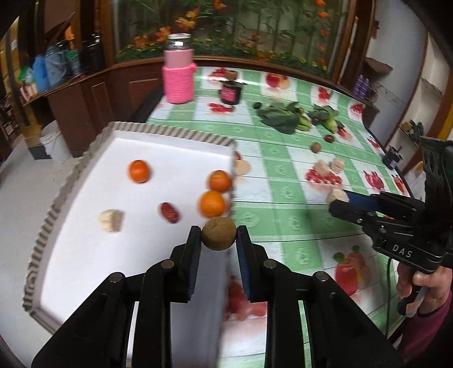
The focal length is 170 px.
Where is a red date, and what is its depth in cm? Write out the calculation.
Position in the image: (169, 211)
Opposite edges: (161, 203), (177, 222)
Size in the image = √((177 − 161)² + (222 − 203)²) = 25 px
True size ≈ 2.9 cm
Distance from the camera = focal length × true size ÷ size in the image = 170 × 2.9 ÷ 25 = 19.7 cm
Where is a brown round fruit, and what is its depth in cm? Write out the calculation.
Position in the image: (219, 230)
Opposite edges: (201, 233), (235, 233)
Size in the image = 235 − 201 = 34 px
True size ≈ 2.3 cm
Distance from the camera = focal length × true size ÷ size in the image = 170 × 2.3 ÷ 34 = 11.5 cm
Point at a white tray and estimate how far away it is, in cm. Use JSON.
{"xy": [102, 178], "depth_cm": 22.2}
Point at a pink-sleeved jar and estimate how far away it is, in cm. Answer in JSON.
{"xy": [178, 70], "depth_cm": 33.3}
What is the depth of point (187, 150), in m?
0.284
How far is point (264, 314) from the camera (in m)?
0.148
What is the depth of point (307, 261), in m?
0.189
